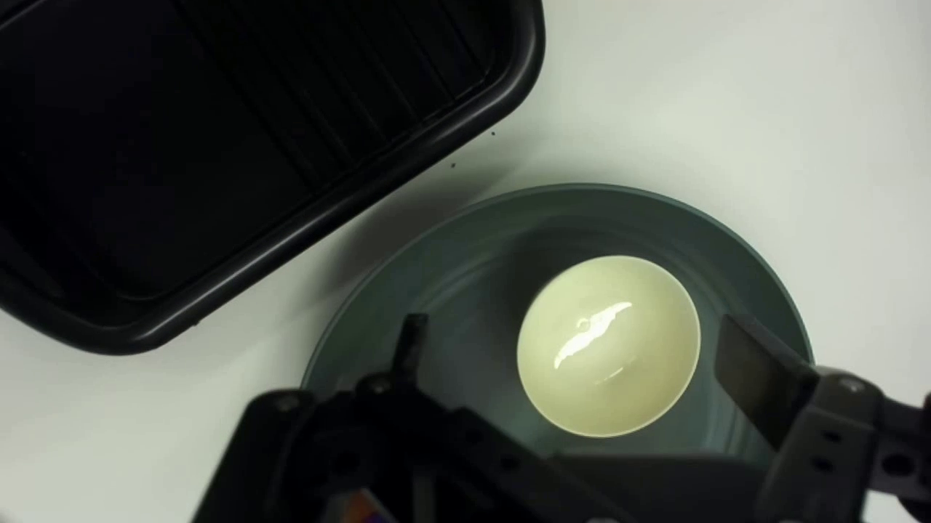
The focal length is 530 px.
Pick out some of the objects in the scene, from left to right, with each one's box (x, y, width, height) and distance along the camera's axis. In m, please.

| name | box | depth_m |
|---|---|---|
| black tray | [0, 0, 544, 354] | 0.233 |
| green plate | [303, 185, 508, 281] | 0.252 |
| white bowl | [517, 256, 183, 181] | 0.248 |

